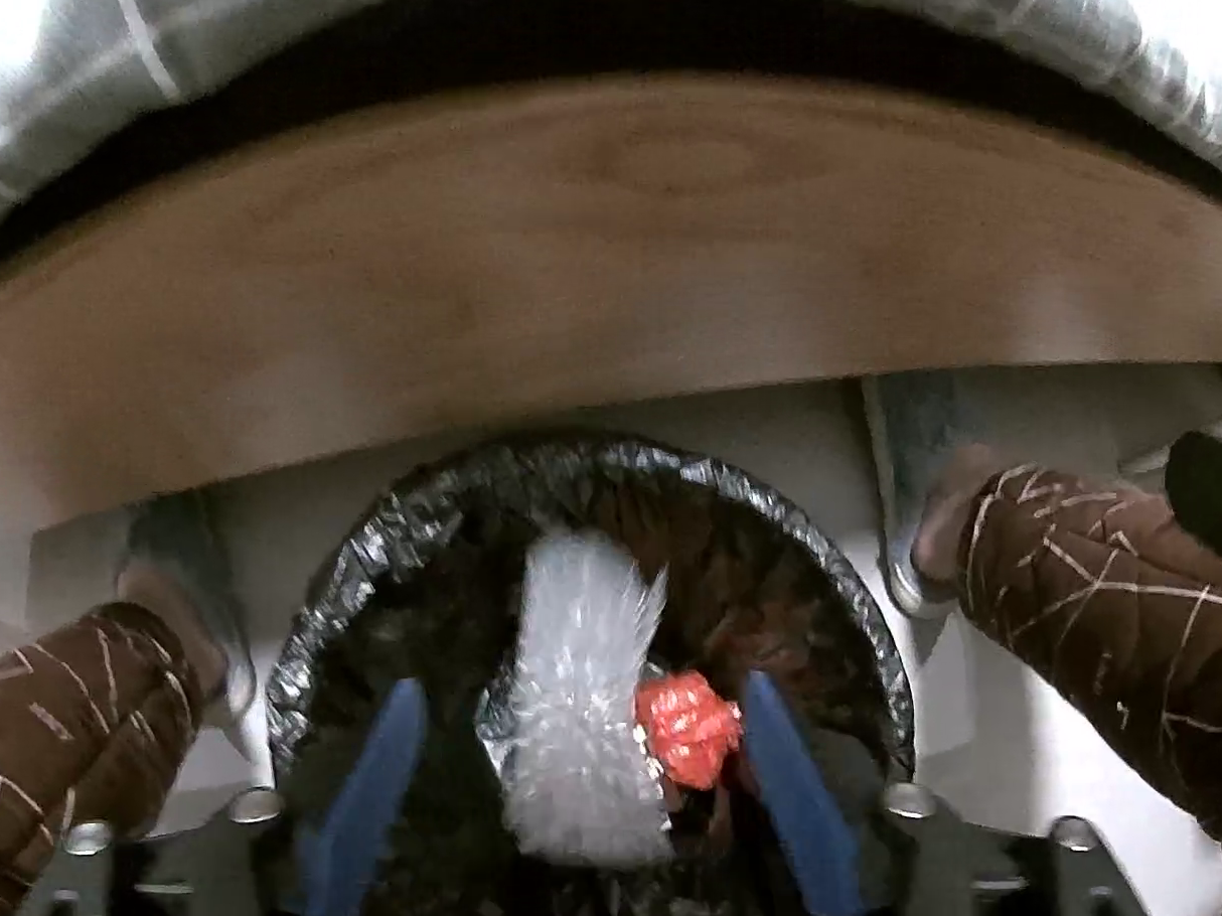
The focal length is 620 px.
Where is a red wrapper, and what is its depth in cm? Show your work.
Location: (688, 725)
Endpoints: (656, 758), (715, 692)
Span in pixels = √((715 - 656)² + (758 - 692)²) = 89 px
Real span ≈ 6.2 cm
Depth = focal length · real span / span in pixels = 620 · 6.2 / 89 = 43.2 cm
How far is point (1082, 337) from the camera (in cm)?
26.8
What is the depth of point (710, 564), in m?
0.320
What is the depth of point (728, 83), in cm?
12.7
